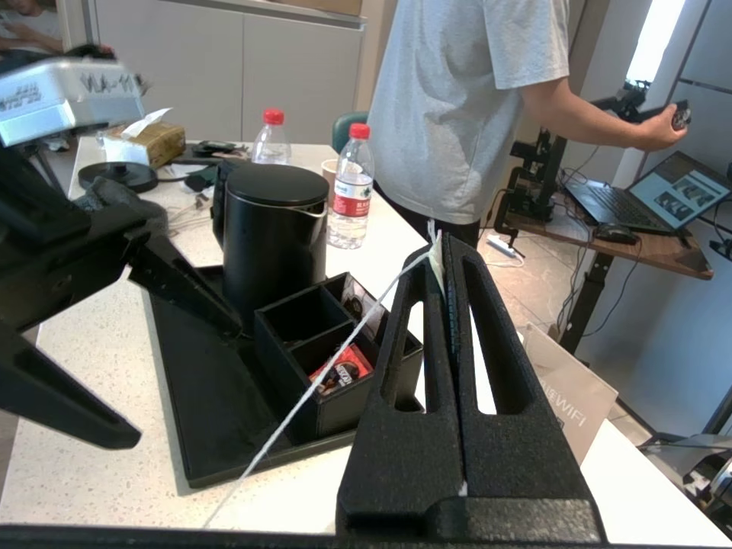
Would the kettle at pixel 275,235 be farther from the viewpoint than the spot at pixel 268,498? Yes.
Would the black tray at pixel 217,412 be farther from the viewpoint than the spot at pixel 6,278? Yes.
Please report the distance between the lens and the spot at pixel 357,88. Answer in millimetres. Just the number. 2318
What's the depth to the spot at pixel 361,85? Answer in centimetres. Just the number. 231.2
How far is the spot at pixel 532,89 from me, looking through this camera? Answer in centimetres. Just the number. 90.1
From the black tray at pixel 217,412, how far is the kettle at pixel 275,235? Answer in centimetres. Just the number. 19.7
